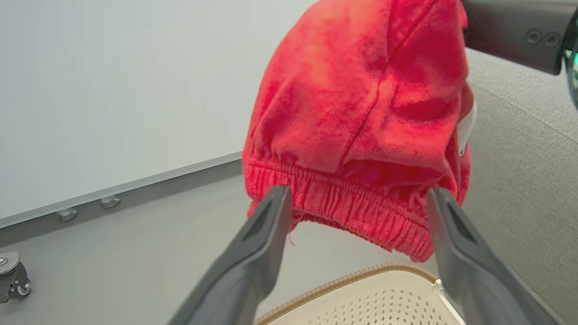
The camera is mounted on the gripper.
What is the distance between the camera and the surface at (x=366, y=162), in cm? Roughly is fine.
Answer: Approximately 12 centimetres
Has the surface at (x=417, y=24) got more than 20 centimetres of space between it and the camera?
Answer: Nope
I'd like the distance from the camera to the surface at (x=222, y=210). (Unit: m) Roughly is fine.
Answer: Approximately 0.80 metres
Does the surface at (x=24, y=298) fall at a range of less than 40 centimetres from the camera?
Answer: Nope
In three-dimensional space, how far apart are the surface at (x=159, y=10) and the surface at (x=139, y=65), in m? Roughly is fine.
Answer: Approximately 0.10 metres
